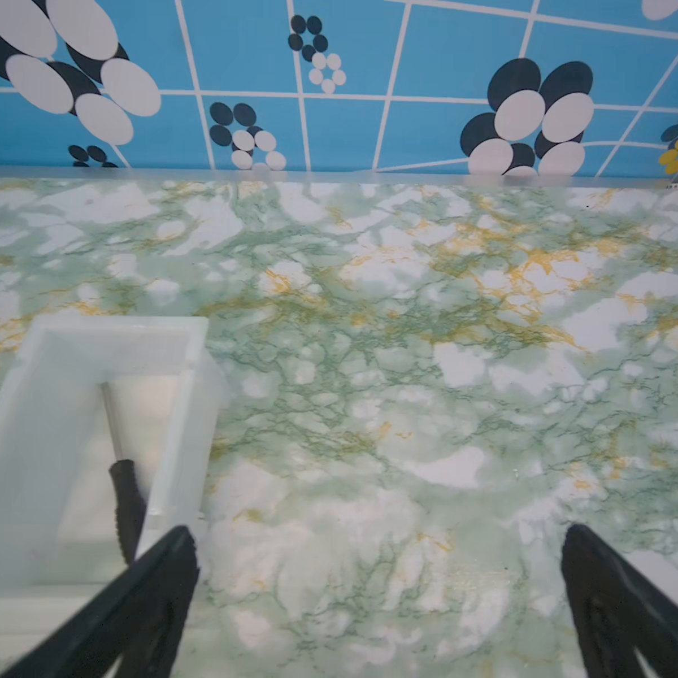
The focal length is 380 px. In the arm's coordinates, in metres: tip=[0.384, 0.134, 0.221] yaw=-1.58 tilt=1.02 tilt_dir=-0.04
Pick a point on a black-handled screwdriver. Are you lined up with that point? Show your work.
Black-handled screwdriver: pixel (123, 472)
Where the gripper would land, going straight down: (348, 565)
Error right in the picture ≈ -0.167 m
Error up in the picture ≈ 0.057 m
Picture right, in the arm's axes = (cos(yaw), sin(yaw)) = (cos(-1.58), sin(-1.58)) = (-0.009, -1.000)
Picture up, in the arm's axes = (-sin(yaw), cos(yaw)) = (1.000, -0.009)
Move = error right × picture right + error up × picture up = -0.167 × (-0.009, -1.000) + 0.057 × (1.000, -0.009) = (0.059, 0.166) m
New position = tip + move = (0.384, 0.134) + (0.059, 0.166) = (0.443, 0.300) m
Distance to move = √(0.059² + 0.166²) = 0.176 m
Lined up (within 0.02 m)? 0.176 ≥ 0.02, so no
